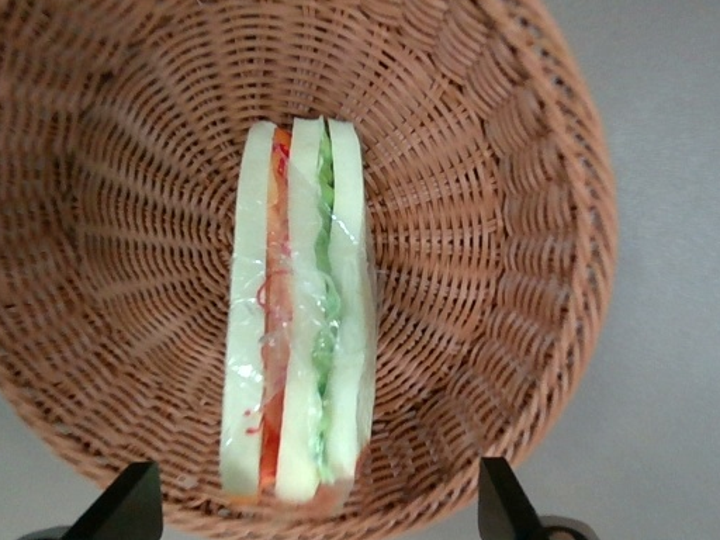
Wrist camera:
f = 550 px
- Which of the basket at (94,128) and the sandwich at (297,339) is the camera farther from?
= basket
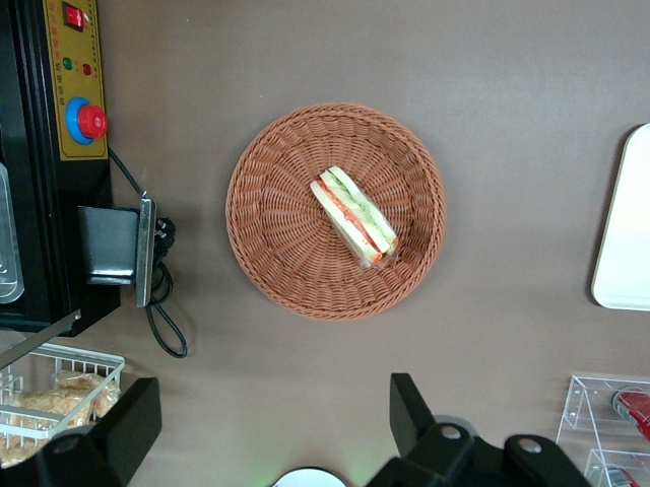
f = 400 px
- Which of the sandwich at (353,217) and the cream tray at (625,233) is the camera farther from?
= cream tray
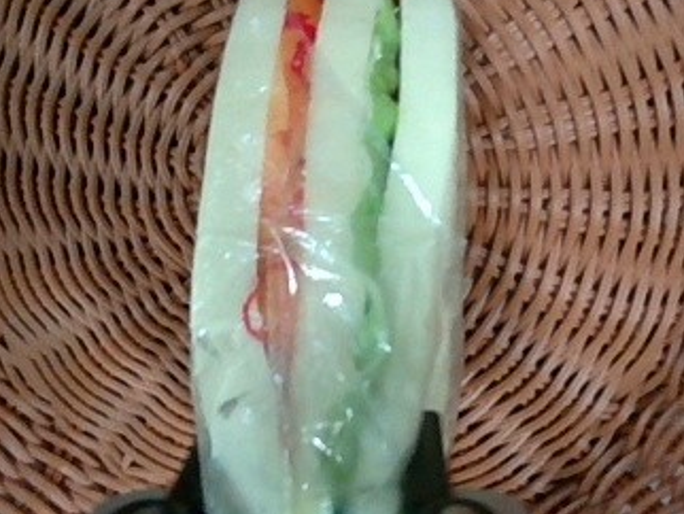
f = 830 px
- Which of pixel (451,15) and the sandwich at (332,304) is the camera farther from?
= pixel (451,15)
